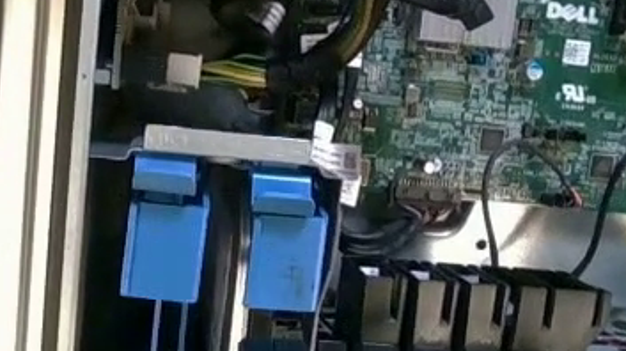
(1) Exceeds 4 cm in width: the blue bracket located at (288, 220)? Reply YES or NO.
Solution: NO.
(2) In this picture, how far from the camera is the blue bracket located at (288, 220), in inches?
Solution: It's about 7.4 in away.
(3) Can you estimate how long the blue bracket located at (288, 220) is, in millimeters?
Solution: Maybe 39 mm.
